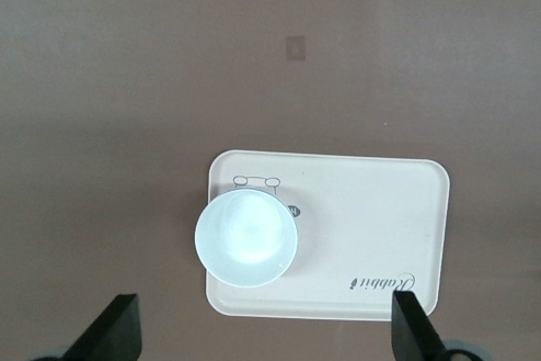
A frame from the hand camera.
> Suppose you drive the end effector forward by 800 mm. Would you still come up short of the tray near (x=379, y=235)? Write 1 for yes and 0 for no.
0
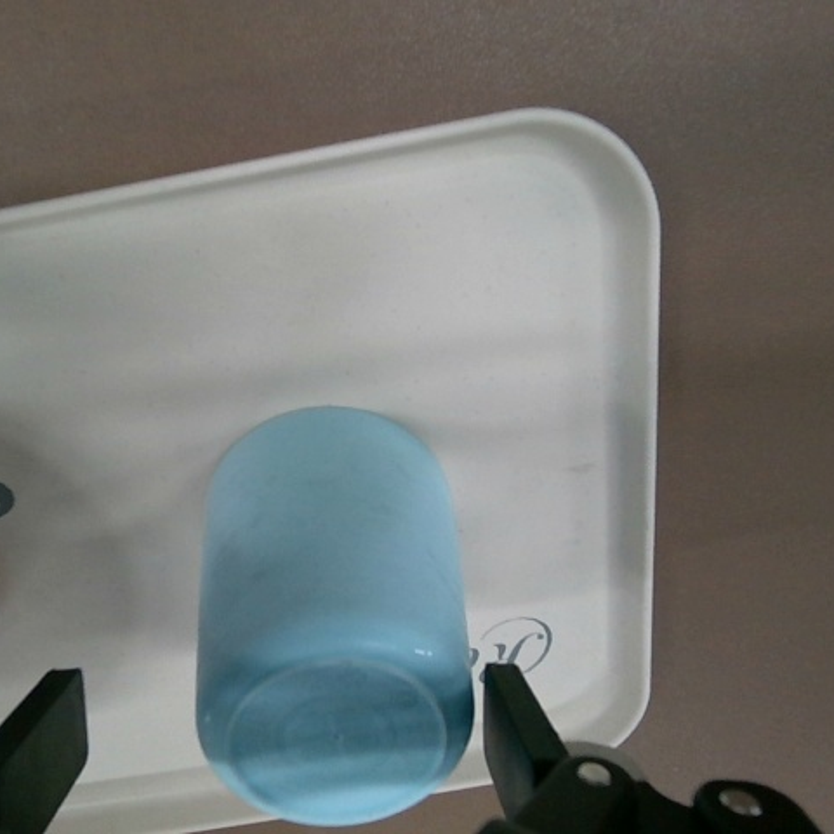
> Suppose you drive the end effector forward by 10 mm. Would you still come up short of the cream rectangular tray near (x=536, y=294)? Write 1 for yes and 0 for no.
1
